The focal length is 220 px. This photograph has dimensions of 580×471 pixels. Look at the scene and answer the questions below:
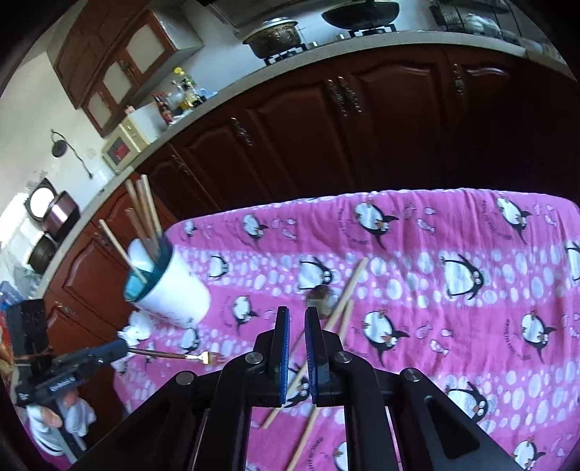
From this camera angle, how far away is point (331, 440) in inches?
6.28

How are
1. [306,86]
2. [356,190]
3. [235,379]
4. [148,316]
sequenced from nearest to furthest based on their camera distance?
[235,379]
[148,316]
[306,86]
[356,190]

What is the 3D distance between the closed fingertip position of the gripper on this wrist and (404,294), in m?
0.157

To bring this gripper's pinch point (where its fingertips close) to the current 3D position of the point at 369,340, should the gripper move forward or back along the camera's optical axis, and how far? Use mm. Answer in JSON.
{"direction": "forward", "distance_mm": 86}

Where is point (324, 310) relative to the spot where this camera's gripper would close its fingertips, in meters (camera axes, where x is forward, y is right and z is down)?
(0.122, 0.036, 0.024)

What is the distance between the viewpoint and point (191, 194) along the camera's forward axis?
111.6cm

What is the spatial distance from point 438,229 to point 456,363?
151 mm

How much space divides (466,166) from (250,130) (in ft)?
2.853

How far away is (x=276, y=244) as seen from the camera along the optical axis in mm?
341

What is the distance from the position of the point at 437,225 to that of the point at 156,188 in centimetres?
140.7

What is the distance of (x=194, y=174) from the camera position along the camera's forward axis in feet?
3.292

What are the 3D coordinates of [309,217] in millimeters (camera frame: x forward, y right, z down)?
(308, 23, -55)

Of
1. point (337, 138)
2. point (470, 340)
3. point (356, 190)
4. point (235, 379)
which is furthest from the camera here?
point (356, 190)

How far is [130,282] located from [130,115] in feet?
4.430

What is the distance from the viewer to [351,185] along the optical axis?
0.886 metres

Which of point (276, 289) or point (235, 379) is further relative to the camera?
point (276, 289)

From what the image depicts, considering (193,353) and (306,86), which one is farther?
(306,86)

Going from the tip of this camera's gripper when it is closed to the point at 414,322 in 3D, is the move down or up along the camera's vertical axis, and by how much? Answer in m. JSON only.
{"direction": "down", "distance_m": 0.032}

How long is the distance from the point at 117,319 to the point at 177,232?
887mm

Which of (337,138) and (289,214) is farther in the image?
(337,138)

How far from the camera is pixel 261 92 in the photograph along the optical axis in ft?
2.065

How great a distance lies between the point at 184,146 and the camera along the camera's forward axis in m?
0.869

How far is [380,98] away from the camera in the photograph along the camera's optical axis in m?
0.558

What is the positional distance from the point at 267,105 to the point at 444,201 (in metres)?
0.720

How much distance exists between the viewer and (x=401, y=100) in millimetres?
537

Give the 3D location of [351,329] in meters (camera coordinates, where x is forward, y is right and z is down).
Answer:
(0.231, 0.065, 0.079)

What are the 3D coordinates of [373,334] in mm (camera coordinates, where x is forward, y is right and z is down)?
(217, 86, 81)
